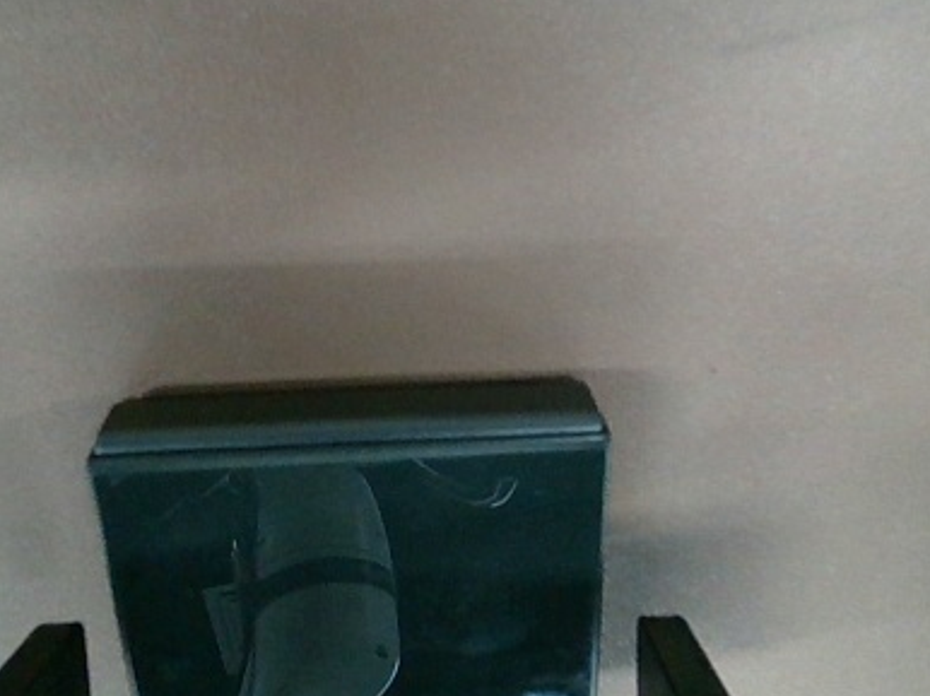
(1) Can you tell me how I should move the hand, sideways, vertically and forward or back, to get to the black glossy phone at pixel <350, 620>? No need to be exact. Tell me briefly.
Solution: Estimate: 0 centimeters left, 2 centimeters up and 3 centimeters back.
